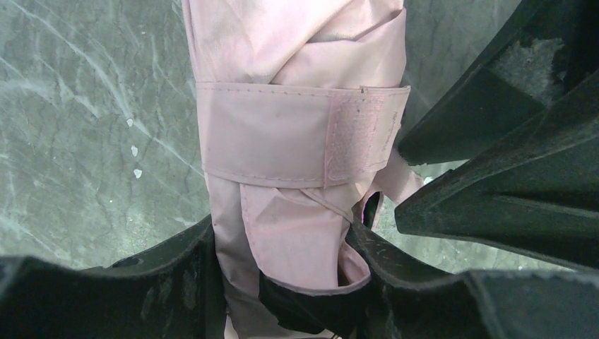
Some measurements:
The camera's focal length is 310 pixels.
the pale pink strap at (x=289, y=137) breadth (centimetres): 2.9
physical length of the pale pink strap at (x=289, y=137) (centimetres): 6.5
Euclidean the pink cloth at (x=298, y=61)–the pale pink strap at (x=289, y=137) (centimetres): 2.1
